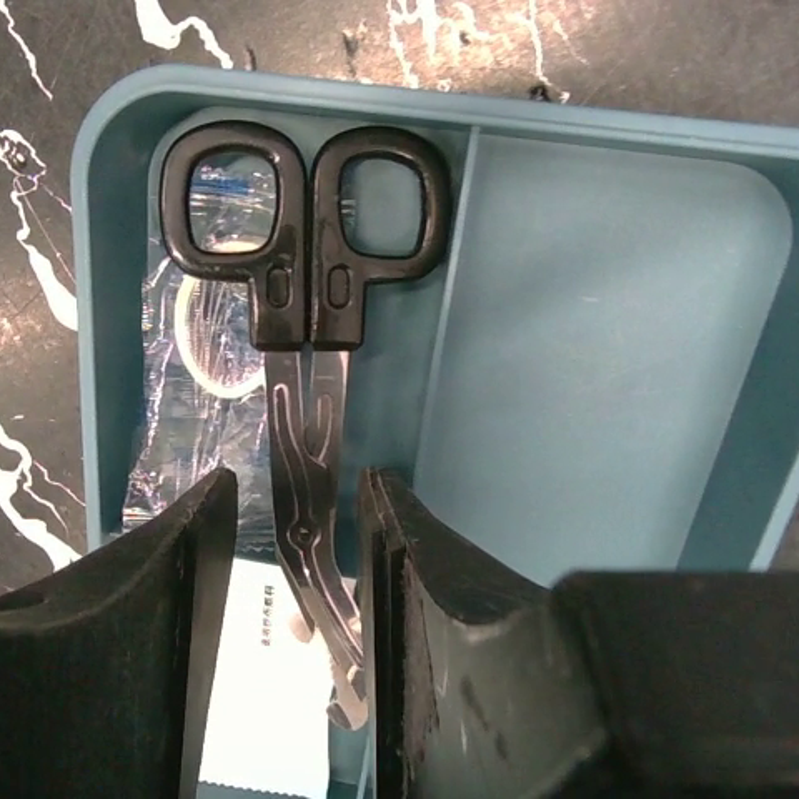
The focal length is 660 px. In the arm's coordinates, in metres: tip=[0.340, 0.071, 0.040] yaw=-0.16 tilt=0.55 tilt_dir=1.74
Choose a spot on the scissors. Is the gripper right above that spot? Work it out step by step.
Scissors: pixel (308, 278)
Spot straight below the gripper: (299, 471)
Gap right in the picture: about 0.002 m
Gap up in the picture: about 0.044 m
Picture right, in the arm's axes = (cos(yaw), sin(yaw)) = (cos(-0.16), sin(-0.16)) = (0.987, -0.159)
Picture up, in the arm's axes = (-sin(yaw), cos(yaw)) = (0.159, 0.987)
Move = gap right * picture right + gap up * picture up = 0.002 * (0.987, -0.159) + 0.044 * (0.159, 0.987) = (0.009, 0.043) m
Target = tip + move = (0.340, 0.071) + (0.009, 0.043) = (0.349, 0.114) m
Distance to move = sqrt(0.009^2 + 0.043^2) = 0.044 m
Lined up (within 0.02 m)? 0.044 >= 0.02, so no
